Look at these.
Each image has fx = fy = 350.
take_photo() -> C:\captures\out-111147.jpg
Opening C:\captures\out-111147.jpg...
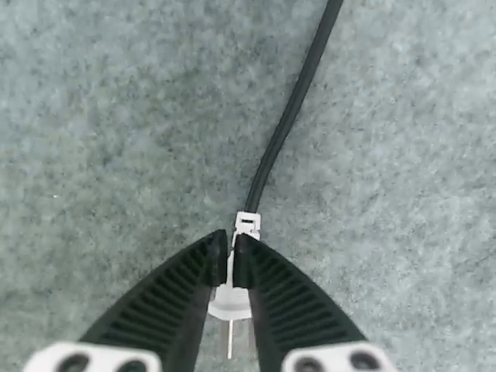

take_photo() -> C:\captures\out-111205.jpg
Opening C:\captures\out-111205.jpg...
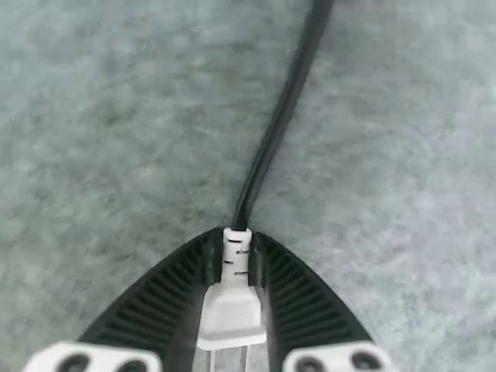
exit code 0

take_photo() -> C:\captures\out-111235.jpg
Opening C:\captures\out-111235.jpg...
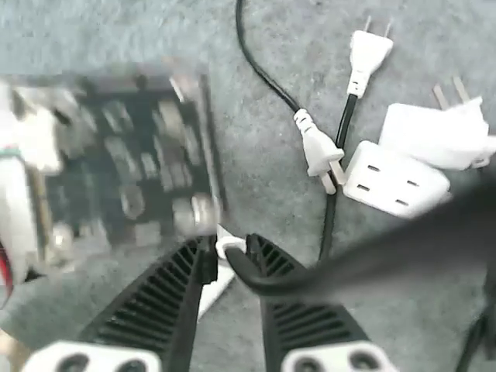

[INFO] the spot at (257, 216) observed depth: 21.4 centimetres
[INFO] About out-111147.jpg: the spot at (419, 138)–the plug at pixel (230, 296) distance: 9.1 centimetres
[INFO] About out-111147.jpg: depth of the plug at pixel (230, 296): 13.0 centimetres
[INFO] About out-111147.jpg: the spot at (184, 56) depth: 12.5 centimetres
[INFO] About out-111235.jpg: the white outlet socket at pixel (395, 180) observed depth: 19.0 centimetres
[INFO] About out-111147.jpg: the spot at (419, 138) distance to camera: 13.2 centimetres
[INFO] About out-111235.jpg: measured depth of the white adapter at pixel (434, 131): 18.7 centimetres
